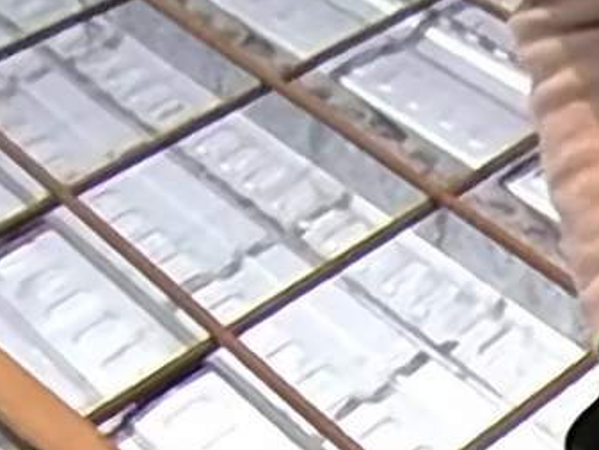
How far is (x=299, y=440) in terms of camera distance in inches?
24.10

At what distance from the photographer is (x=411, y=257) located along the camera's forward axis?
76.7cm

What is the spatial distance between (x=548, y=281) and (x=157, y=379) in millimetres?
239

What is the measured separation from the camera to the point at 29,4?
108.7 cm

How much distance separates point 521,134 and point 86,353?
0.927 feet

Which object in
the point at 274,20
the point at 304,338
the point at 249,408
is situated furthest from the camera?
the point at 274,20

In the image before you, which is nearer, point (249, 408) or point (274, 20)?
point (249, 408)

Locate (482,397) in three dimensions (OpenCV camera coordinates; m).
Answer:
(0.101, 0.095, 0.690)

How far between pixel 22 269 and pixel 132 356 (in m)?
0.109

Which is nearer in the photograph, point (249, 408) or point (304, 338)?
point (249, 408)

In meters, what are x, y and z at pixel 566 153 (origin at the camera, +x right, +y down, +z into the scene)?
(0.080, -0.022, 0.377)

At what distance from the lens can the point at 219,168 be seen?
86.5cm

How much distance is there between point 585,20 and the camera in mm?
371

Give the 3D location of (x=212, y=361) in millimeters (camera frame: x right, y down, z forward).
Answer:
(-44, 70, 652)

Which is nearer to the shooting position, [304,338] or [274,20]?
[304,338]

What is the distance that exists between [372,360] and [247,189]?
17.4 cm

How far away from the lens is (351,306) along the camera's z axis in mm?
749

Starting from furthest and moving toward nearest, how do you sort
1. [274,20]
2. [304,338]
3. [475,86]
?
[274,20]
[475,86]
[304,338]

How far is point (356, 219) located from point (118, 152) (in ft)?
0.715

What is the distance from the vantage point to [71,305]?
70.2 centimetres

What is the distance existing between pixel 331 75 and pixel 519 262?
189mm

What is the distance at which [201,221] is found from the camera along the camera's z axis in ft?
2.689

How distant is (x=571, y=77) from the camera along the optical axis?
37.7cm
